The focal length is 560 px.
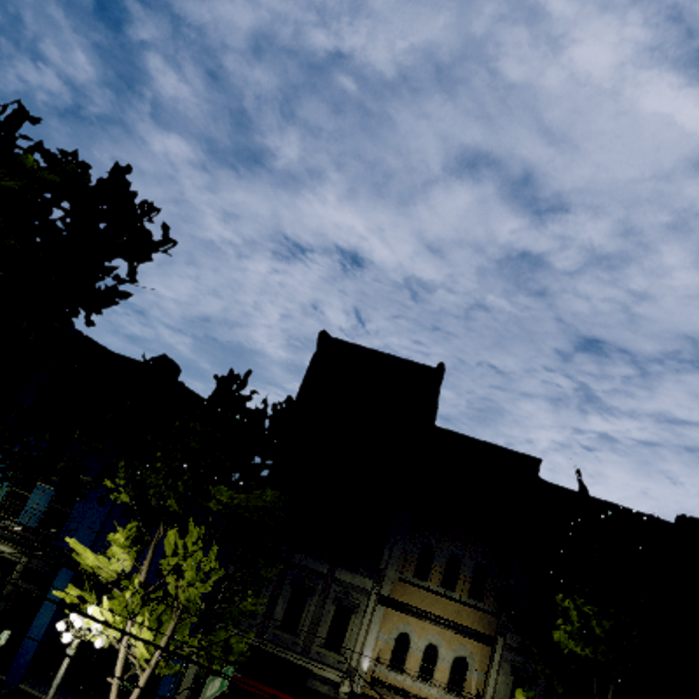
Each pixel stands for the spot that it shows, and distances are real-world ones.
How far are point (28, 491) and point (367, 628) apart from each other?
1369 centimetres

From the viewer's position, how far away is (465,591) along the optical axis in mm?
20089

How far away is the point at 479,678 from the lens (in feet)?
63.3

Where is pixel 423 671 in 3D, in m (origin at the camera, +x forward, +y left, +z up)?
(19.73, -2.57, -10.38)

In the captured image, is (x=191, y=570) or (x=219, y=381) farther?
(x=219, y=381)

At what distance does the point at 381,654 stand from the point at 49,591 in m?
11.6

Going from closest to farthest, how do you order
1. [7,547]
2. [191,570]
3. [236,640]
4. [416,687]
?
[191,570]
[236,640]
[416,687]
[7,547]

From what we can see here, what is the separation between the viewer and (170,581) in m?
18.0

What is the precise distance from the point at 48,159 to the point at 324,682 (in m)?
20.2

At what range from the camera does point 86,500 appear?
22529 millimetres

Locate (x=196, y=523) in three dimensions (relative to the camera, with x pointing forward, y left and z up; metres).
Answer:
(21.57, 5.37, -6.04)

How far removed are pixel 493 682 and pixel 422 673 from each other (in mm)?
2332

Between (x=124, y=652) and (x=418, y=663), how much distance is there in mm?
9033

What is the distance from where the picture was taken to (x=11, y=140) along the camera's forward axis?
3.29 meters

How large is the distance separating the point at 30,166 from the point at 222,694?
20.9 m

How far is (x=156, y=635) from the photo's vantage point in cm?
1841

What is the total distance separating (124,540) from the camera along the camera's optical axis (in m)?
16.3

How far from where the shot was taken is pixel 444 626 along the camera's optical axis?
19832 millimetres

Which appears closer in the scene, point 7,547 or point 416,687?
point 416,687

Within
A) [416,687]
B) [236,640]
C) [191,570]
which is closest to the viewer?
[191,570]

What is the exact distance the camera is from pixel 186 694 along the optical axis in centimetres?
2017

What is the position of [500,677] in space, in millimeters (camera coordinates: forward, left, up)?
(19059, -4960, -10298)

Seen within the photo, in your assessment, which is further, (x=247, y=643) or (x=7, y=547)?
(x=7, y=547)
